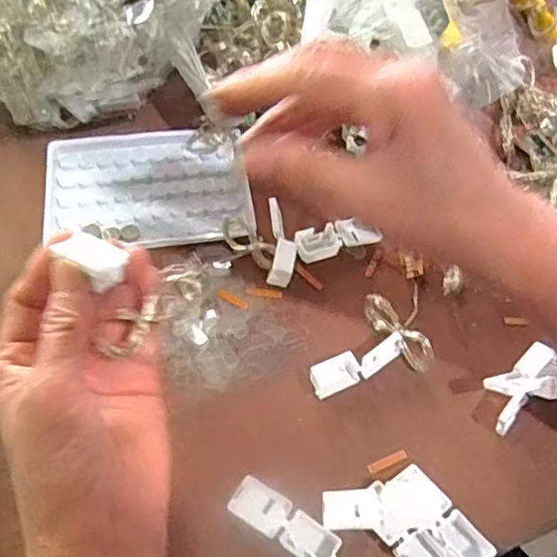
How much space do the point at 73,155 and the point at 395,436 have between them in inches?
10.99

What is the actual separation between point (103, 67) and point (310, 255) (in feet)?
0.56

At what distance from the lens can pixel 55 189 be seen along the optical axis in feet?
1.30

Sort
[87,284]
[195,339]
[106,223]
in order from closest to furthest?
[87,284]
[195,339]
[106,223]

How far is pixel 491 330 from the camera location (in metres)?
0.35

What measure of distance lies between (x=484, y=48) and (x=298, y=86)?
0.712 feet

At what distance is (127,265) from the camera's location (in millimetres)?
265

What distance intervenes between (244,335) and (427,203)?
0.15m

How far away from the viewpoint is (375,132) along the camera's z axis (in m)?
0.23

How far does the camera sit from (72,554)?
22.4 cm

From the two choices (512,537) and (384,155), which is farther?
(512,537)

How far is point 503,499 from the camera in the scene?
0.31 m

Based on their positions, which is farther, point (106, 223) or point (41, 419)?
point (106, 223)

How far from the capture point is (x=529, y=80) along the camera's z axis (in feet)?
1.32

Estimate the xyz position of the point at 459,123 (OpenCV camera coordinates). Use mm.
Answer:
(69, -59, 228)

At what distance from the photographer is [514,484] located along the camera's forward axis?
0.31 metres

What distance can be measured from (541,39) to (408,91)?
10.06 inches

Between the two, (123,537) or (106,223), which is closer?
(123,537)

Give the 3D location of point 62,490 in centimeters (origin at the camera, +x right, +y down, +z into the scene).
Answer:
(-8.2, 8.1, 22.7)

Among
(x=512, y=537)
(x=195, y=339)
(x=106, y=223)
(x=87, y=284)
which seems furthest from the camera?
(x=106, y=223)

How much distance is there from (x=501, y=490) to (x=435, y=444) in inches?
1.55

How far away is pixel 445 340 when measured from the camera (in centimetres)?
35.4

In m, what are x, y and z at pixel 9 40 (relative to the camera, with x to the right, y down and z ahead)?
(-0.166, -0.147, 0.367)
